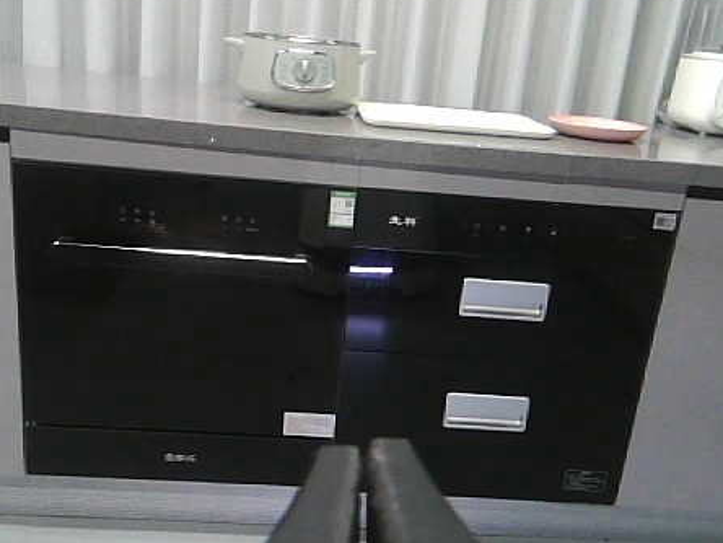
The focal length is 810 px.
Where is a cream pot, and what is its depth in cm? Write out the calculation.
Location: (295, 72)
Endpoints: (239, 67), (360, 78)
Apparent size = sqrt((360 - 239)^2 + (78 - 67)^2) = 121 px
Physical size: about 23.5 cm
Depth = focal length * physical size / apparent size = 810 * 23.5 / 121 = 157.3 cm
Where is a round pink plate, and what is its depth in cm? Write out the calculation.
Location: (596, 126)
Endpoints: (550, 123), (644, 134)
Apparent size = sqrt((644 - 550)^2 + (134 - 123)^2) = 95 px
Physical size: about 17.9 cm
Depth = focal length * physical size / apparent size = 810 * 17.9 / 95 = 152.6 cm
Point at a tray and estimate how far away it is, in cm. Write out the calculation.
Location: (456, 119)
Endpoints: (356, 112), (554, 129)
Apparent size = sqrt((554 - 356)^2 + (129 - 112)^2) = 199 px
Physical size: about 38.5 cm
Depth = focal length * physical size / apparent size = 810 * 38.5 / 199 = 156.7 cm
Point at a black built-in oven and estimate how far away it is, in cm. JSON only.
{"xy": [183, 318], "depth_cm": 145.9}
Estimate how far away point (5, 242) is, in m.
1.39
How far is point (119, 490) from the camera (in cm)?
158.7
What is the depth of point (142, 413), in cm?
152.3
